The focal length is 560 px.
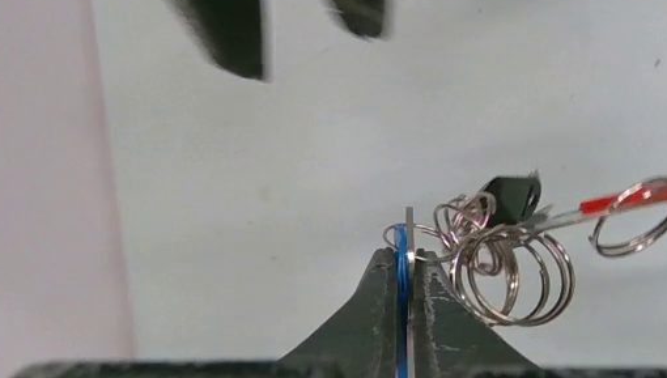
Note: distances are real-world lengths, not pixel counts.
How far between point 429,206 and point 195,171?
0.303 metres

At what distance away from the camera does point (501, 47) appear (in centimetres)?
39.1

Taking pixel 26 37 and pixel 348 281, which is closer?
pixel 348 281

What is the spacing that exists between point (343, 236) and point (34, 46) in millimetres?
476

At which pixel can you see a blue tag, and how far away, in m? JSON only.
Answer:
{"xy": [400, 281], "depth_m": 0.116}

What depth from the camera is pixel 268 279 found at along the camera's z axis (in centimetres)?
56.8

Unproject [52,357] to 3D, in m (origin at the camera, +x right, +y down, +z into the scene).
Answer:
(-0.311, 0.190, 0.681)

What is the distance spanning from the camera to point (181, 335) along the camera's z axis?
2.204 ft

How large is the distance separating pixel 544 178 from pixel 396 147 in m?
0.128

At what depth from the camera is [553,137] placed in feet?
1.205

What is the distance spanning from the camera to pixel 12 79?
70.3cm

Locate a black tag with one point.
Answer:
[514,195]

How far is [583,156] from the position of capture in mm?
354

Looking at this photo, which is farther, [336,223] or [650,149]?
[336,223]

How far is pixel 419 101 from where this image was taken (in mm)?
441

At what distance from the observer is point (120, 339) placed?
0.739 m

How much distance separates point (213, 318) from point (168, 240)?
0.114 metres

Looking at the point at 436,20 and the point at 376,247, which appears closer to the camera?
the point at 436,20

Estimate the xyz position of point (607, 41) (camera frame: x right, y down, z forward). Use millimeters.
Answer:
(176, -96, 341)

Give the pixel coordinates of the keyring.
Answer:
[640, 219]
